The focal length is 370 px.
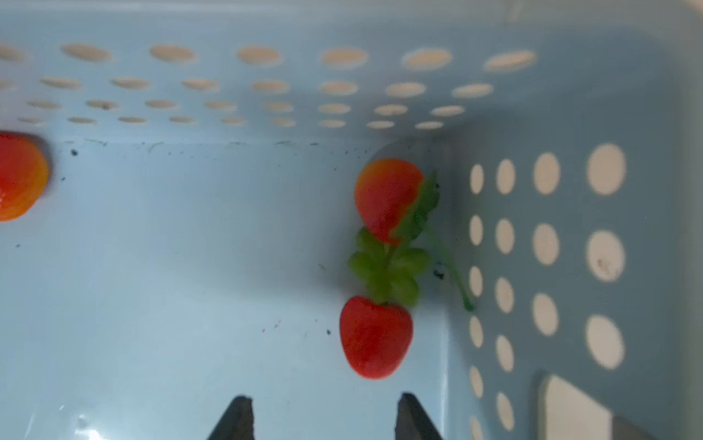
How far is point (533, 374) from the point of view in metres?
0.105

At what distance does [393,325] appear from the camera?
13.7 centimetres

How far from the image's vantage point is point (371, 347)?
13.5cm

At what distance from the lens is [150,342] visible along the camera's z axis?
132 millimetres

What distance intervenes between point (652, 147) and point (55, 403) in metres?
0.187

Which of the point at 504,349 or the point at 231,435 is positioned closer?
the point at 231,435

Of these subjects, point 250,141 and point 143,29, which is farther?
point 250,141

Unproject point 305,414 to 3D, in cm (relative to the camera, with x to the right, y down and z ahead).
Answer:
(-1.8, 6.8, 14.1)

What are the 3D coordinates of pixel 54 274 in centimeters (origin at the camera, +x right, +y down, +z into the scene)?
(-10.9, 1.8, 12.5)

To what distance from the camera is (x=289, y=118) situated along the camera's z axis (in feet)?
0.358

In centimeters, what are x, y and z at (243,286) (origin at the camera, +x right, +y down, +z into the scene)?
(-4.1, 2.3, 13.5)

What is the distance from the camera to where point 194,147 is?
13.1 centimetres

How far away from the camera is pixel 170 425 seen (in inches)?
5.29

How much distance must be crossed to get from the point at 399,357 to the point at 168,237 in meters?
0.094

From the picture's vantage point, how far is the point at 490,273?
12.4 centimetres

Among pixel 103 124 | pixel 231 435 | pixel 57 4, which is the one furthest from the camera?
pixel 103 124

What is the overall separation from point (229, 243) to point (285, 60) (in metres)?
0.078

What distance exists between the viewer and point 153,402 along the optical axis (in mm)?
133

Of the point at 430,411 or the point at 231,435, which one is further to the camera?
the point at 430,411

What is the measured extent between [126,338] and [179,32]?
0.368 ft

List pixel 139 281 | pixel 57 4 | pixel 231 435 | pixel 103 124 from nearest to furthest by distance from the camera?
1. pixel 57 4
2. pixel 231 435
3. pixel 103 124
4. pixel 139 281

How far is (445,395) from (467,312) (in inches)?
1.40
